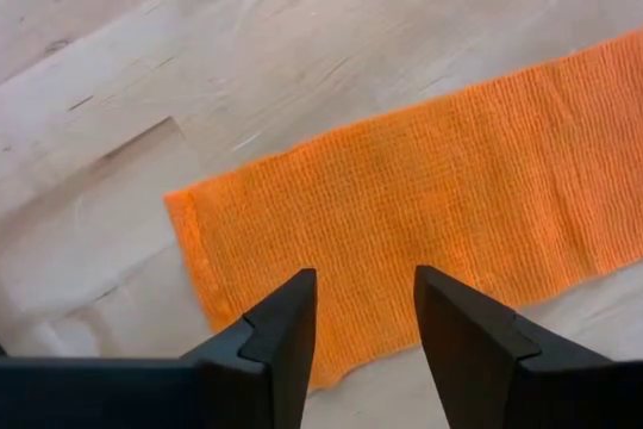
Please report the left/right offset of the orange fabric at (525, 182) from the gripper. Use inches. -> 3.1 inches to the right.
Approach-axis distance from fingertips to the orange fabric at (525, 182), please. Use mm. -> 80 millimeters.
